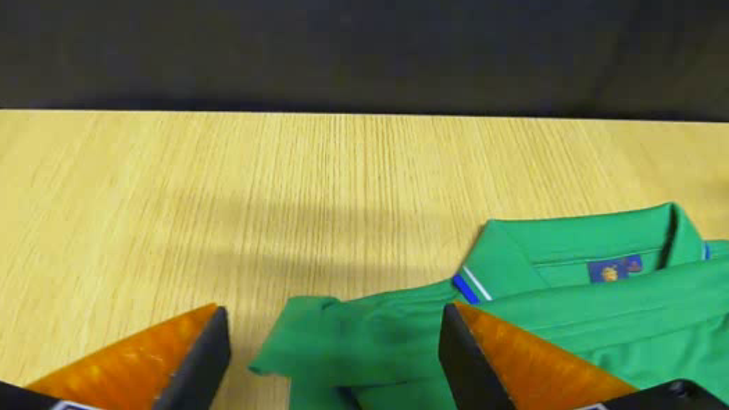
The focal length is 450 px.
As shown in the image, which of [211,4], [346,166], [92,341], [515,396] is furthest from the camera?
[346,166]

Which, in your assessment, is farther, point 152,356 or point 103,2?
point 103,2

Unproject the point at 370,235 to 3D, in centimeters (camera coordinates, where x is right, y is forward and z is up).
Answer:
(0.3, 23.7, -1.9)

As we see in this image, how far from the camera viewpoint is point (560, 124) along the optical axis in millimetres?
306

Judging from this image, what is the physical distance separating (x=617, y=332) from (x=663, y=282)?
49 millimetres

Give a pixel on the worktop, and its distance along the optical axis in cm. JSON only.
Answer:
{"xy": [129, 214], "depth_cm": 22.8}

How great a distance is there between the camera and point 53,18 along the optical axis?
21.0cm

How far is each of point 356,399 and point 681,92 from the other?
33.8cm

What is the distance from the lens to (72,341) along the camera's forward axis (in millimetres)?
175

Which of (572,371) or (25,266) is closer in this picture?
(572,371)

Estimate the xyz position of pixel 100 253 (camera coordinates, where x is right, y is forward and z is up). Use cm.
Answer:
(-14.1, 21.0, -3.5)

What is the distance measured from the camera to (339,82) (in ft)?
0.90

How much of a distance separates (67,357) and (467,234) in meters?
0.22

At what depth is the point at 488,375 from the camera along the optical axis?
10.8 centimetres

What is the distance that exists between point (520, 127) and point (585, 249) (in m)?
0.12

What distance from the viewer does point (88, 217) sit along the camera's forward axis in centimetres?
22.3

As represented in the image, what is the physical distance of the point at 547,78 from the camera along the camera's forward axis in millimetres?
274

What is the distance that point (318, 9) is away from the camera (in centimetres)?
22.6
